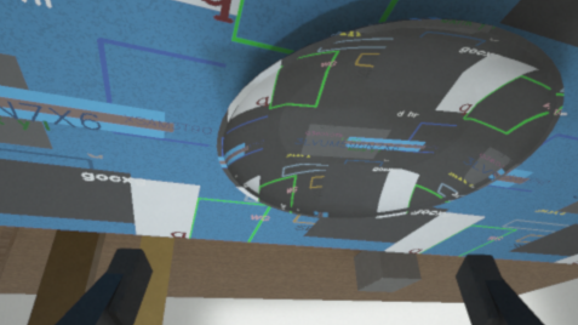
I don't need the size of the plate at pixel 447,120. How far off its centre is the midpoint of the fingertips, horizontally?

approx. 2.1 inches

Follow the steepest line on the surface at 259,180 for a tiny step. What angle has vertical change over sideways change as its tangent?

approx. 35°

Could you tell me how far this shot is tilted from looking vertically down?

approx. 58°

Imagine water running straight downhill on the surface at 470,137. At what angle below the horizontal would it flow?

approx. 23°

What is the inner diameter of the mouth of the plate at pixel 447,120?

approx. 5.4 inches

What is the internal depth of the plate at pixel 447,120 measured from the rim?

approx. 0.6 inches

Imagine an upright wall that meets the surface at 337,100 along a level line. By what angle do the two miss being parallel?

approx. 90°

